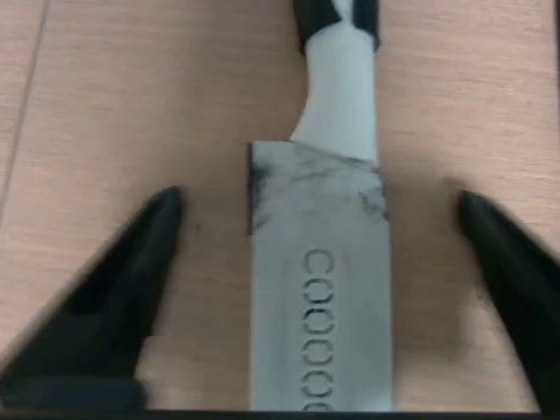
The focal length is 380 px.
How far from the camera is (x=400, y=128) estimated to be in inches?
5.73

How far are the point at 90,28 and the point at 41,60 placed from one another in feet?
0.076

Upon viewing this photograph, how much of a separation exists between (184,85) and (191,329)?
0.094 m

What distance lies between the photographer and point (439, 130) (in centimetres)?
14.5

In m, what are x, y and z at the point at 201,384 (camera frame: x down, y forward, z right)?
(0.061, 0.134, -0.027)

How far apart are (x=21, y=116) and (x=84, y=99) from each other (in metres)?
0.026

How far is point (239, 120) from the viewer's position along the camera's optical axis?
5.86 inches

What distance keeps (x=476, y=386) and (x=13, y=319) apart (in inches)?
6.63

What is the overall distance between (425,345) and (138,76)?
0.151 metres

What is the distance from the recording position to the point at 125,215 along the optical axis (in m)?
0.146

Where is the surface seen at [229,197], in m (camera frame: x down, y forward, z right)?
(-0.005, 0.144, -0.019)

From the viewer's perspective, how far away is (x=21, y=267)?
0.143 m

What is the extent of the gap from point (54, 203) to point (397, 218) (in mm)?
131

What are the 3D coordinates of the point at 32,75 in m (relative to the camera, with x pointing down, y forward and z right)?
(-0.054, 0.155, -0.099)

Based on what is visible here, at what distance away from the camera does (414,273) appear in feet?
0.451

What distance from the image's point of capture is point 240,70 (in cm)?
15.2

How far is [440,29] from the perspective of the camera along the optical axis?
0.151m

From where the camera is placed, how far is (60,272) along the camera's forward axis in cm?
14.3
